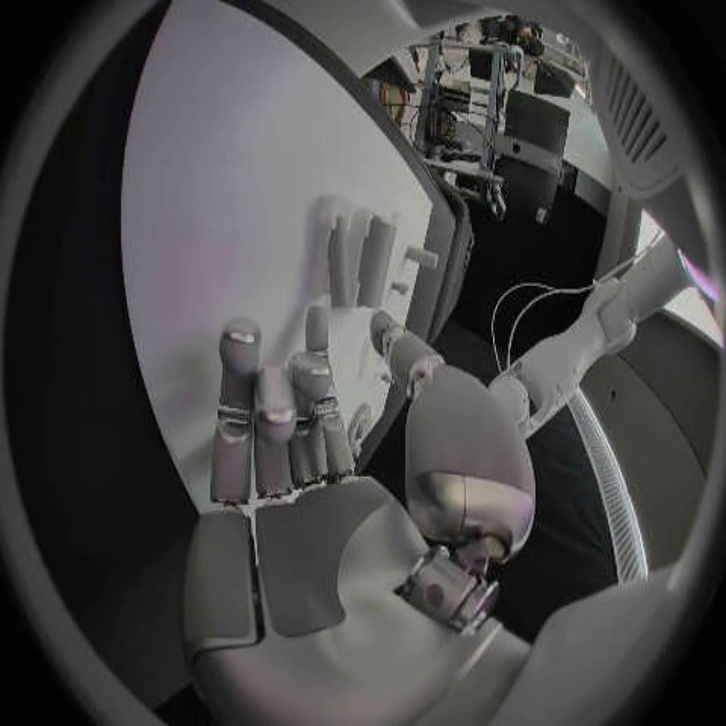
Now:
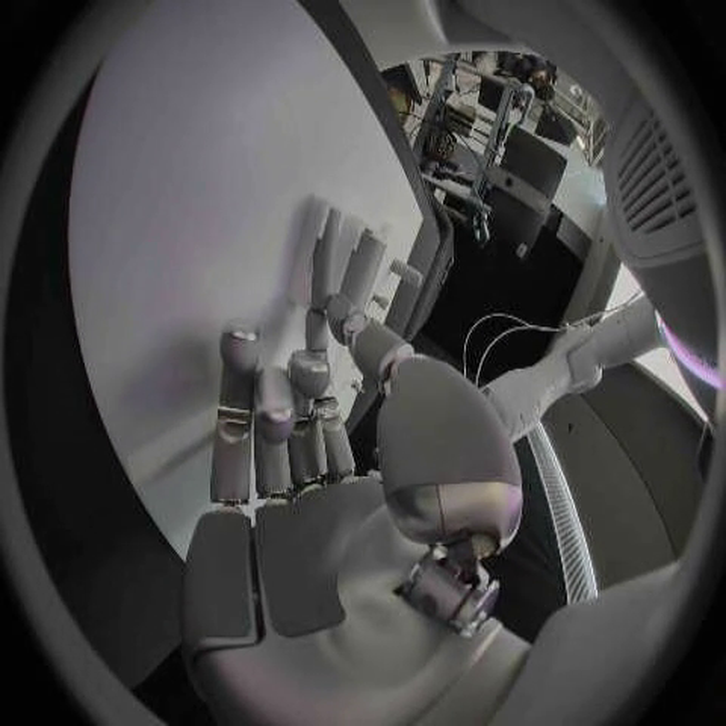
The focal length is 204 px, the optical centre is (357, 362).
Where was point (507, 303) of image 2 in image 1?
[533, 271]
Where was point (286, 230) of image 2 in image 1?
[302, 232]
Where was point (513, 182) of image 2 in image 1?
[520, 147]
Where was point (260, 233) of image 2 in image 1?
[279, 238]
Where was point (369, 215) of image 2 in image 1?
[377, 206]
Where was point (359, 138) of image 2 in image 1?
[354, 138]
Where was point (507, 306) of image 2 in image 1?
[532, 274]
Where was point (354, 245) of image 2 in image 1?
[366, 233]
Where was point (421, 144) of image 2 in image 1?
[422, 131]
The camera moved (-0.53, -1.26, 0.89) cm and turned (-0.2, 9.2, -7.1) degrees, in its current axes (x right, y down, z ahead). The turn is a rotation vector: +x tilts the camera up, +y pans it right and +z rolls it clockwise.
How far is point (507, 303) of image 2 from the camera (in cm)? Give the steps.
In image 1: (533, 271)
Lens distortion: too large to triangulate
Depth ≈ 159.8 cm
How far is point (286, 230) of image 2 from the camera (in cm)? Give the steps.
In image 1: (302, 232)
Lens distortion: too large to triangulate
Depth ≈ 10.2 cm
